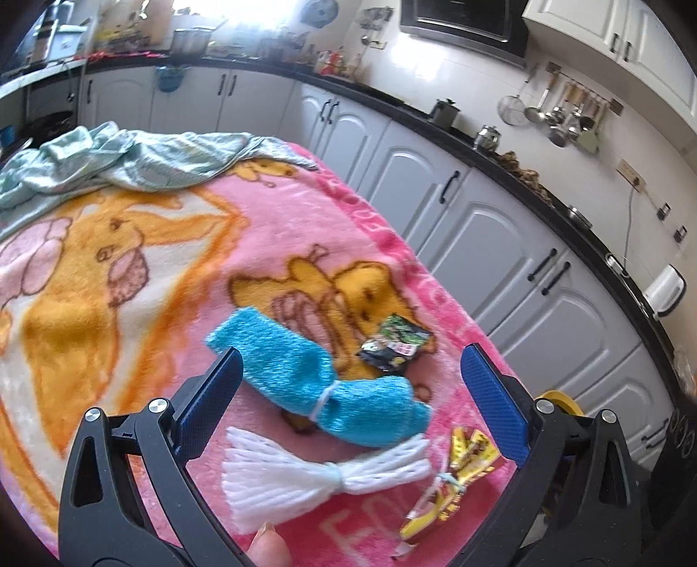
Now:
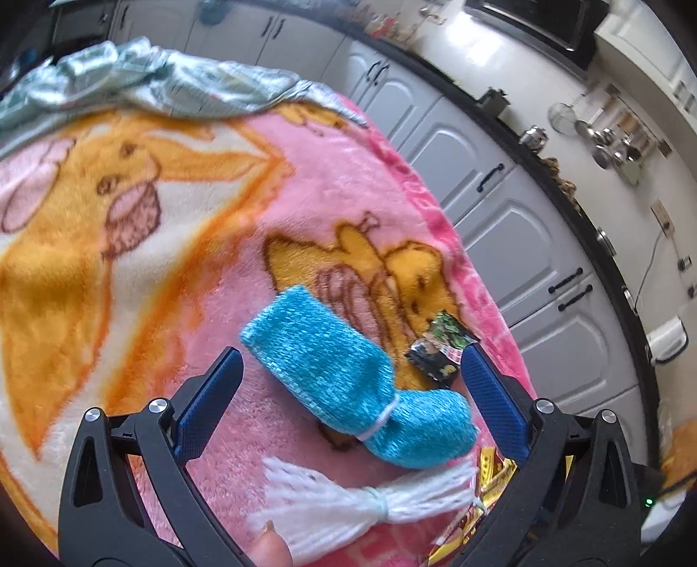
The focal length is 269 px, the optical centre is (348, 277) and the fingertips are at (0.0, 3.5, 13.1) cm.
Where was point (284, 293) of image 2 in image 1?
[237, 312]
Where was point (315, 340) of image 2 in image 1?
[260, 341]
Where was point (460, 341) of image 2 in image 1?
[411, 337]
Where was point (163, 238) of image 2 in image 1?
[152, 289]
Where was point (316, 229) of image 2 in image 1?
[270, 266]
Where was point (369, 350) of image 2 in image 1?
[307, 347]
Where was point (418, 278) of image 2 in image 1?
[365, 290]
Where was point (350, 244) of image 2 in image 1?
[300, 273]
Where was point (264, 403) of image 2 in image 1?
[237, 399]
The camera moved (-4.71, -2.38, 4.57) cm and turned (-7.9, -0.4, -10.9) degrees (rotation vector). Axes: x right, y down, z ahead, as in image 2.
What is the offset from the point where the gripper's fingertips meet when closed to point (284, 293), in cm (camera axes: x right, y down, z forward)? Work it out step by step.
Same point in image 1: (237, 312)
Lens distortion: too large to triangulate
Depth by eye ≈ 13.7 cm
Right of the camera = (x - centre x) · depth / focal length = (284 - 348) · 13.7 / 269 = -3.3 cm
Down from the camera = (y - centre y) · depth / focal length = (293 - 277) · 13.7 / 269 = 0.8 cm
Offset = (right, down, depth) - fingertips = (-3.3, 0.8, 13.7) - (0.0, 3.5, 13.1) = (-3.3, -2.7, 0.6) cm
Would the fingertips close on that exact spot? no
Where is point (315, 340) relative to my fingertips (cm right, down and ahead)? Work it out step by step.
Same point in image 1: (260, 341)
Lens distortion: too large to triangulate
Depth by eye ≈ 13.2 cm
Right of the camera = (x - centre x) · depth / focal length = (315 - 348) · 13.2 / 269 = -1.6 cm
Down from the camera = (y - centre y) · depth / focal length = (340 - 277) · 13.2 / 269 = 3.1 cm
Offset = (right, down, depth) - fingertips = (-1.6, 3.1, 13.2) - (0.0, 3.5, 13.1) = (-1.6, -0.4, 0.1) cm
Would the fingertips close on that exact spot? yes
